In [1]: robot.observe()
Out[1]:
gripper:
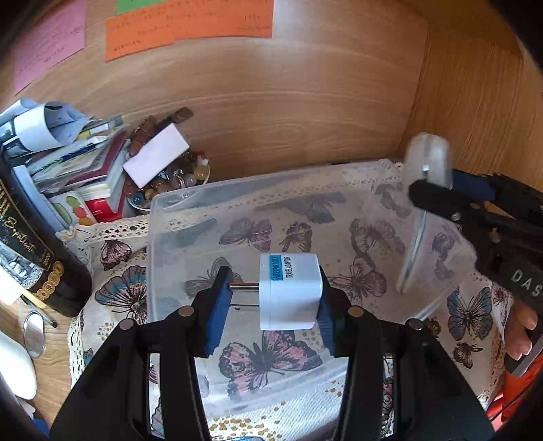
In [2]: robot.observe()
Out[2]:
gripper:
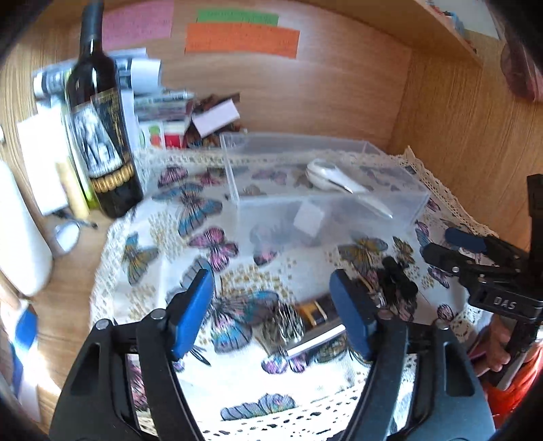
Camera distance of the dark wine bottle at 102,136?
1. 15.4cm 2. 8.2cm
1.

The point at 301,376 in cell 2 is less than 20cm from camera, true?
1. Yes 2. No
1.

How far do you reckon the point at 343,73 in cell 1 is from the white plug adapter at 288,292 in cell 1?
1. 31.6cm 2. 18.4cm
1.

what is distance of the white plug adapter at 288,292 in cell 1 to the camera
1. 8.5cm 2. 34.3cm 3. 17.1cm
1.

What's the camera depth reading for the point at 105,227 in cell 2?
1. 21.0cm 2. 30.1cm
1.

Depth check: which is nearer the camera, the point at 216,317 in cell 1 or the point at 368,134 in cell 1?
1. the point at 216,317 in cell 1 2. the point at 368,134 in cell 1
1.

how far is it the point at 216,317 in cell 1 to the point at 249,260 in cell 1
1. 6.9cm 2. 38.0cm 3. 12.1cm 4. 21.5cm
3.

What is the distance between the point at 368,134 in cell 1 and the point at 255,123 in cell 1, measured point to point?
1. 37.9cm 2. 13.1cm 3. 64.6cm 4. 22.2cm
4.

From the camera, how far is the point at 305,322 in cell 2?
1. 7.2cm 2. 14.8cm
2.

